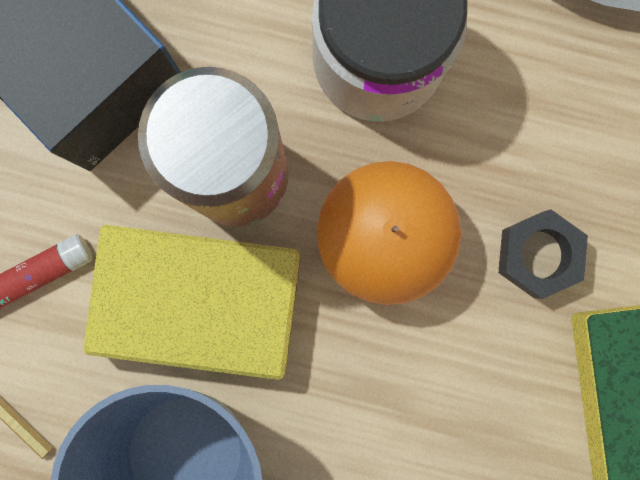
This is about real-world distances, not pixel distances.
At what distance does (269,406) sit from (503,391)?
0.12 m

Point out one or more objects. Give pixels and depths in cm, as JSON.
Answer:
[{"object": "nut", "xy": [569, 254], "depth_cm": 46.6}]

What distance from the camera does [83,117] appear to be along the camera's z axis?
410 mm

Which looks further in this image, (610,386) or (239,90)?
(610,386)

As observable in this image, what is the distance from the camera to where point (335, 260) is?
0.43 m

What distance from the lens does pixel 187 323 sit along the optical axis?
0.45 meters

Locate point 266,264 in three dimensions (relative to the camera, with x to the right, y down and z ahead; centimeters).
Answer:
(-2.6, 1.2, 45.0)

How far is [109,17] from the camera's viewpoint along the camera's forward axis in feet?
1.35

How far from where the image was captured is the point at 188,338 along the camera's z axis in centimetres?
44.9

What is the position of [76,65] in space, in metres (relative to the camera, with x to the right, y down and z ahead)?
(-0.107, -0.076, 0.411)

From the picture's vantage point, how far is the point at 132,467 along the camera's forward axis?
47.2 centimetres

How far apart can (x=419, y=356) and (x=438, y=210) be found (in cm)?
9.0

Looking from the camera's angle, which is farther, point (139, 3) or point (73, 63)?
point (139, 3)

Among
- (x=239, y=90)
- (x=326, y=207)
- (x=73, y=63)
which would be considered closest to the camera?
(x=239, y=90)

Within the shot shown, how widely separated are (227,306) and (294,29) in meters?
0.15

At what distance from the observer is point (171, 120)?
0.35m

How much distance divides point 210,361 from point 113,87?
0.445 feet

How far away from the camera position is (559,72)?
48.6 cm
